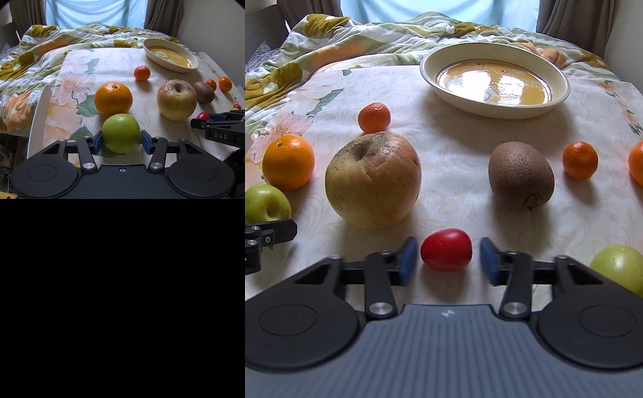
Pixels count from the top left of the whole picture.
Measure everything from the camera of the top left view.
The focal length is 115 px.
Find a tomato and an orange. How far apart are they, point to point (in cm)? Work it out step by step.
Tomato: pixel (202, 115), depth ≈ 17.8 cm
Orange: pixel (113, 98), depth ≈ 15.7 cm
Difference across the image ≈ 16.6 cm
Depth difference = 17.8 - 15.7 = 2.1 cm
Total distance = sqrt(difference across the image^2 + depth difference^2) = sqrt(16.6^2 + 2.1^2) = 16.7 cm
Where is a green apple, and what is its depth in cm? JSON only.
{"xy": [121, 133], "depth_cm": 11.8}
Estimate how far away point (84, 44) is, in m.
0.625
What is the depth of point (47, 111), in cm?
16.7
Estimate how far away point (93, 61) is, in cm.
27.9
